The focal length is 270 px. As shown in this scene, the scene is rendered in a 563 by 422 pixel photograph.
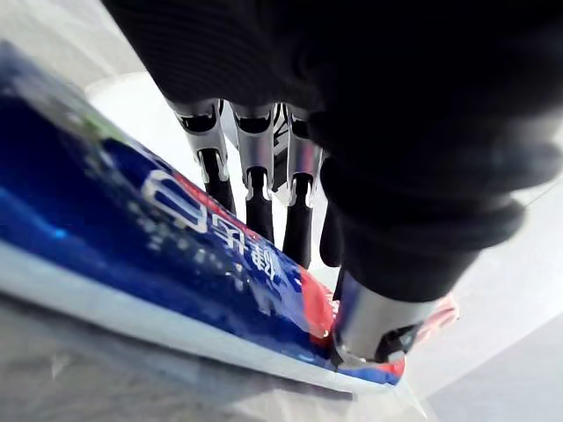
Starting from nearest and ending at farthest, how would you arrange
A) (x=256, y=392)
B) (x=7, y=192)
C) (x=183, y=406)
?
(x=7, y=192)
(x=183, y=406)
(x=256, y=392)

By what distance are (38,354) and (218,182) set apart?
4.72 inches

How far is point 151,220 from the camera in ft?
0.24

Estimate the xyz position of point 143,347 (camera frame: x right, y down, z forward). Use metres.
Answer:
(-0.039, 0.034, 0.071)

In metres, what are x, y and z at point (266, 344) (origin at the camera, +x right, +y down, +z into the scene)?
(-0.008, 0.041, 0.089)

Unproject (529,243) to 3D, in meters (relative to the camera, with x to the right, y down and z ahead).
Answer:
(0.733, 0.072, 0.819)

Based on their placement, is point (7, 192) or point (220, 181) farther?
point (220, 181)

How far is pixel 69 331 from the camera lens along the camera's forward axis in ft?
0.19

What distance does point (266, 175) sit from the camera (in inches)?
6.47

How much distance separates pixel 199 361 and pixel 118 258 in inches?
1.56

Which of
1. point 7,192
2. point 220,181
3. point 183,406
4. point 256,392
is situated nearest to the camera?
point 7,192

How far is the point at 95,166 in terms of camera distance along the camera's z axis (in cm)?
6.7

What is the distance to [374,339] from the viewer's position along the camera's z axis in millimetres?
94

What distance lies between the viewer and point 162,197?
80mm

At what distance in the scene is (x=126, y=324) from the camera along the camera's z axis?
6.8 cm

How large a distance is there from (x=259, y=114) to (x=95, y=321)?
0.296ft

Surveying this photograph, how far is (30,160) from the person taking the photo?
0.181ft

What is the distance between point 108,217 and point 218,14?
0.05 m

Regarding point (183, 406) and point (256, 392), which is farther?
point (256, 392)

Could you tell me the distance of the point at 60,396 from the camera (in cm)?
4.2

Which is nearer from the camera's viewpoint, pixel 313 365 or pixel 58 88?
pixel 58 88

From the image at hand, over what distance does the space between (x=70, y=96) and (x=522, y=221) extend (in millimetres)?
123
